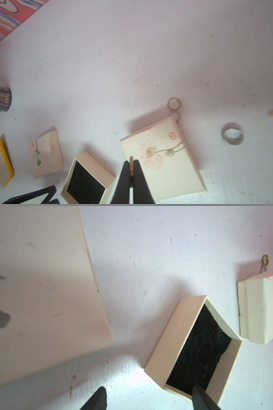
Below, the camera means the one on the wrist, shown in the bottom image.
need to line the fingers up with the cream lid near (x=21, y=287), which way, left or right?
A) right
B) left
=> B
